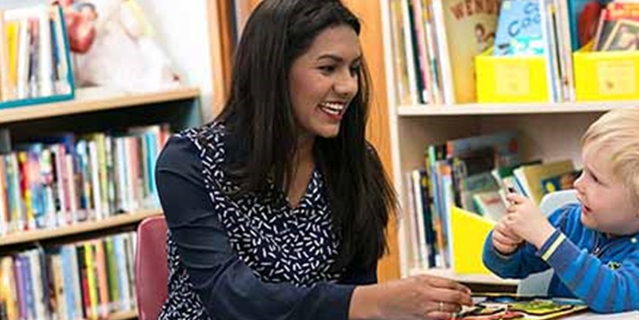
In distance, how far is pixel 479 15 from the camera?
3.69 meters

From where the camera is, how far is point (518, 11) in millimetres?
3599

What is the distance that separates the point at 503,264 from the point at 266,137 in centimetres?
42

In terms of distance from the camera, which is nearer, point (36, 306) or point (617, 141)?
point (617, 141)

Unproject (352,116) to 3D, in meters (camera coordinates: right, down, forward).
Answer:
(0.05, -0.07, 2.51)

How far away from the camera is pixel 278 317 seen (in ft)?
7.32

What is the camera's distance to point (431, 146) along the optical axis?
3.76 m

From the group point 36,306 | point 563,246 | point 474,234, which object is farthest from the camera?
point 36,306

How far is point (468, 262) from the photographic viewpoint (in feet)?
10.8

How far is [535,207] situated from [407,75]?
1.49 metres

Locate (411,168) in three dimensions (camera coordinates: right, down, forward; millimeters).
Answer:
(226, 20, 3743)

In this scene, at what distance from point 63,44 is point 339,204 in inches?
67.0

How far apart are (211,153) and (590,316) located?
2.12 ft

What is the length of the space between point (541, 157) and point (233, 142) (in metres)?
1.56

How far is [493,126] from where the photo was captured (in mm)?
3933

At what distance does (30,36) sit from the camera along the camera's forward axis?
393 centimetres

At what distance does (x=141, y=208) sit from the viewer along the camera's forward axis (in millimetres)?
4136

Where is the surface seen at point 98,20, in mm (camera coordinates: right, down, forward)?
(-603, -381, 4174)

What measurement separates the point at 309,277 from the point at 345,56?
36 cm

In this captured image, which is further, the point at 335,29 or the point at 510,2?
the point at 510,2

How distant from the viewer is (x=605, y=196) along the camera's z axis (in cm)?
224

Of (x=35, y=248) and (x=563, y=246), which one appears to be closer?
(x=563, y=246)

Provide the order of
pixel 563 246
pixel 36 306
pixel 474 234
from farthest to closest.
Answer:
1. pixel 36 306
2. pixel 474 234
3. pixel 563 246
